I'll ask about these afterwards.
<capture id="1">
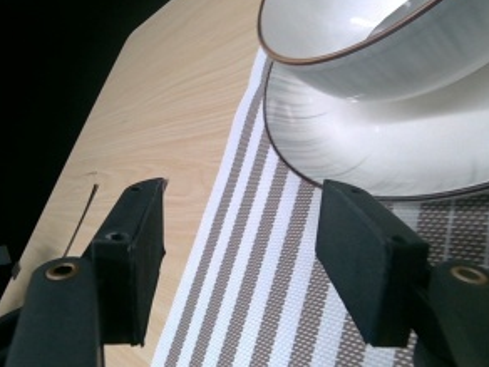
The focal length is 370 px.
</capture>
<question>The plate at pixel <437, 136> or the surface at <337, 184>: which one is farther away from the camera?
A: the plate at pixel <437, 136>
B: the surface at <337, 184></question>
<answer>A</answer>
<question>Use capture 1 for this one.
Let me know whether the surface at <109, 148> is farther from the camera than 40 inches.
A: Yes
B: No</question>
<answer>B</answer>
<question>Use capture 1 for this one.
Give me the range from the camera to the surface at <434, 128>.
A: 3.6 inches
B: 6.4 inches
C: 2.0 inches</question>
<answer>B</answer>
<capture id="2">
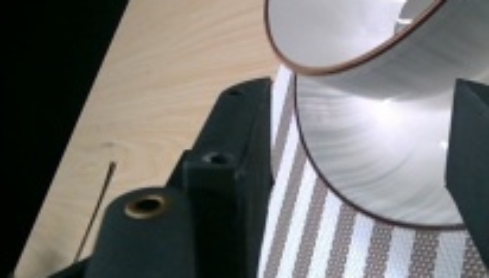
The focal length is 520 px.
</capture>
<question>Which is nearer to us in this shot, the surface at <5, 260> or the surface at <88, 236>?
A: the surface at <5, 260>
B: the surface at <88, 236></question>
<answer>B</answer>
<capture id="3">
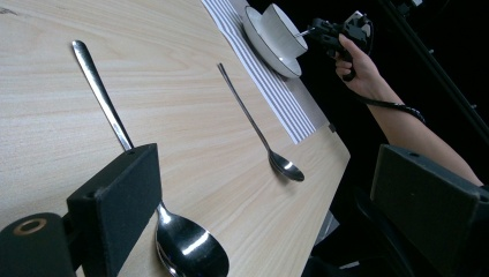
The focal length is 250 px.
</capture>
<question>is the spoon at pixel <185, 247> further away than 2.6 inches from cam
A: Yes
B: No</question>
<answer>A</answer>
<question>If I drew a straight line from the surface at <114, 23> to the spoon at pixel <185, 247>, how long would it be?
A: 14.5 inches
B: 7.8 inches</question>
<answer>B</answer>
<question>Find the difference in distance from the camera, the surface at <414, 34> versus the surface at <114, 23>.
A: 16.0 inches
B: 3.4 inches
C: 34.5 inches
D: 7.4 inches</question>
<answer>C</answer>
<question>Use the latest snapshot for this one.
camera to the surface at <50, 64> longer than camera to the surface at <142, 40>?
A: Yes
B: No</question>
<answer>B</answer>
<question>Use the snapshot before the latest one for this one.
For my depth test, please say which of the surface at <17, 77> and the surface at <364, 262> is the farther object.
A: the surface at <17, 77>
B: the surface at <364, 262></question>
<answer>A</answer>
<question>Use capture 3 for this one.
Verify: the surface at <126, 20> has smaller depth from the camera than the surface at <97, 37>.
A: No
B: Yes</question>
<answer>A</answer>
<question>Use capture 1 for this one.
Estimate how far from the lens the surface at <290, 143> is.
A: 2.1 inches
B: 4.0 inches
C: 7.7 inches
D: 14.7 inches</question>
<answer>C</answer>
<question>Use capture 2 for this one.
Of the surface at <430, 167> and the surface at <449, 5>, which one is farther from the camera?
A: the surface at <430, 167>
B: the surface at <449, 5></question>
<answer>A</answer>
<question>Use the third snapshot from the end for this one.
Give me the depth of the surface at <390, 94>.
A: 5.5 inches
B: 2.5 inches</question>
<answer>A</answer>
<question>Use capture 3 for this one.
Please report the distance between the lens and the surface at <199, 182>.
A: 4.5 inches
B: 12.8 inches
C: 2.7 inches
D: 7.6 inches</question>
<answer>D</answer>
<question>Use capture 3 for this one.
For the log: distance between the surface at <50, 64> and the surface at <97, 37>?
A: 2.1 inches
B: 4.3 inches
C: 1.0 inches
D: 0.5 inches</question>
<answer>A</answer>
